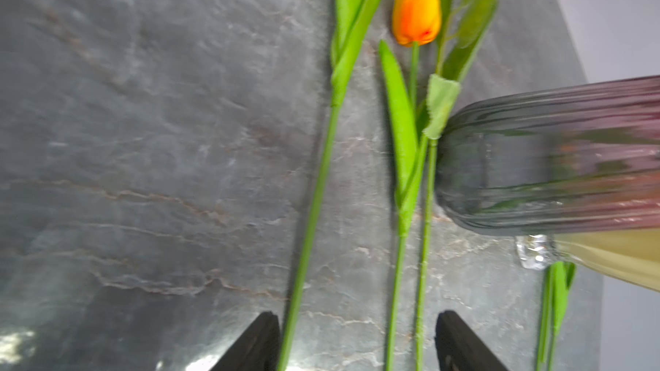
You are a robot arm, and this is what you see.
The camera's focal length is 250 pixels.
Measuring the orange tulip @ [417, 1]'s sideways offset from the gripper along the camera's right-to-left axis, is it positive or negative?
=> negative
Would the tulip stem @ [415, 45] survive a crop that discards everything to the left of the gripper?
=> yes
